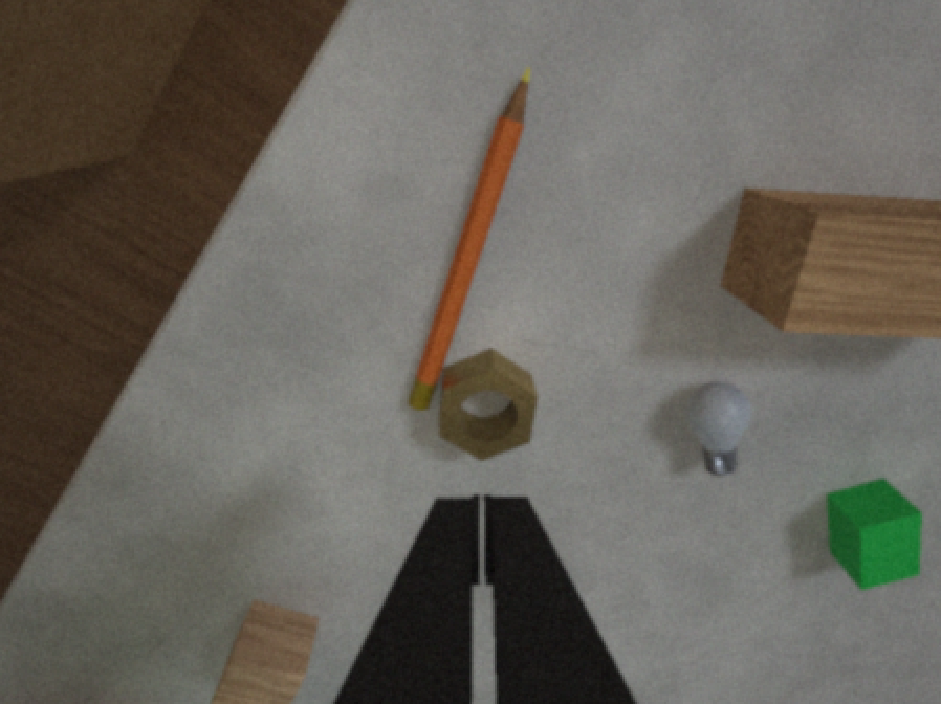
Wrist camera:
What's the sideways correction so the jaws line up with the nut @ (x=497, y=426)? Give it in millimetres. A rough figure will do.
right by 6 mm
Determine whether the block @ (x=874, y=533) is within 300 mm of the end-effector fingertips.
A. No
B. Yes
B
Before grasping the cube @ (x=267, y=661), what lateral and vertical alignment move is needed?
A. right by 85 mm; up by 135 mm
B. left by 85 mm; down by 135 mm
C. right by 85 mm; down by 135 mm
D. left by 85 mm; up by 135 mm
B
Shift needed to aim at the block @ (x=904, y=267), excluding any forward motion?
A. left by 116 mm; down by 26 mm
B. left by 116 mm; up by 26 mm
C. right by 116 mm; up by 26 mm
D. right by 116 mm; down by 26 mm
C
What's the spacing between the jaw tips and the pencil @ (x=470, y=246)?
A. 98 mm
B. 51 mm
A
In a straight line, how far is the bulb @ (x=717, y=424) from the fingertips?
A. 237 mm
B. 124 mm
B
